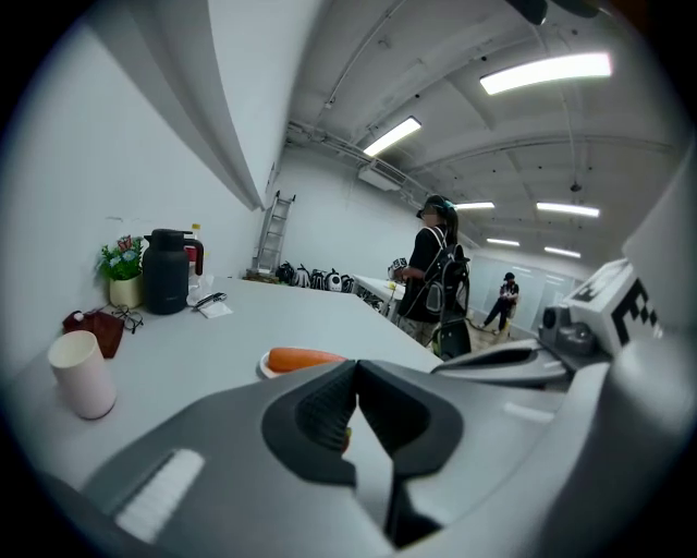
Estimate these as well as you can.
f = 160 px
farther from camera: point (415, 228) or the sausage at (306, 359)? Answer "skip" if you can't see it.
point (415, 228)
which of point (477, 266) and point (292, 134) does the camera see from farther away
point (477, 266)
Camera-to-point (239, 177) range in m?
1.15 meters
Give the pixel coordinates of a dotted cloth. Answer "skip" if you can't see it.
skip
